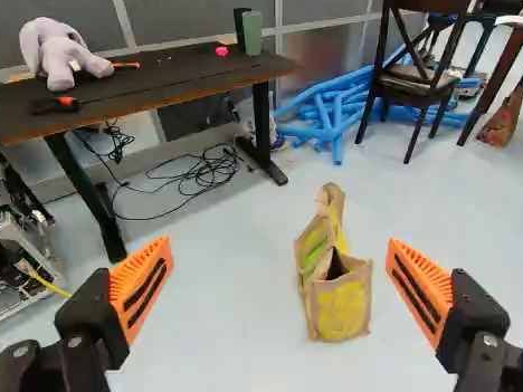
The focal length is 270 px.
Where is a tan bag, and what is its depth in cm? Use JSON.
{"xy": [338, 292], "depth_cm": 78.4}
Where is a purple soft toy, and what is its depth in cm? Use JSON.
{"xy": [54, 48], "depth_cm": 93.5}
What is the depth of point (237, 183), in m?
1.557
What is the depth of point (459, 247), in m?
1.217
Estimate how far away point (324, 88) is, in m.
2.088
